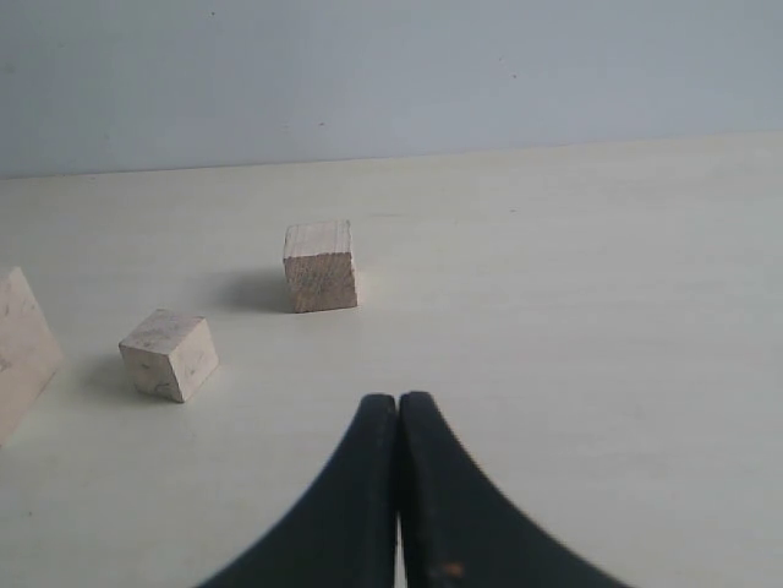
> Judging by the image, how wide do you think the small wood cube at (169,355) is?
approx. 62 millimeters
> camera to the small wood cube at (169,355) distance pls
approx. 363 millimeters
